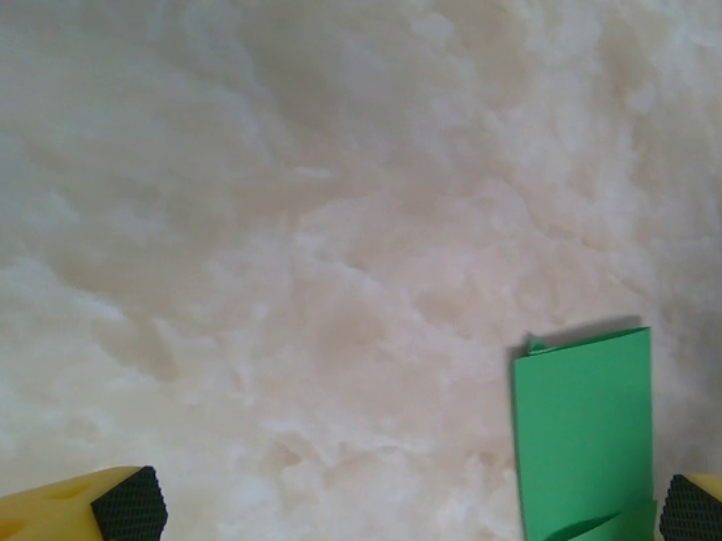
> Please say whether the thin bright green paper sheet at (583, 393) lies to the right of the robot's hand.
Yep.
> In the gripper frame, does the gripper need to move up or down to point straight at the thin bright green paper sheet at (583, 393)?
It's down.
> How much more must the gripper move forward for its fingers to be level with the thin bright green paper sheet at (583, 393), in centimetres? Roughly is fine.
I'd say 15 centimetres.
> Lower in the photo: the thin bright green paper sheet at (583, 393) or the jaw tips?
The jaw tips are lower in the photo.
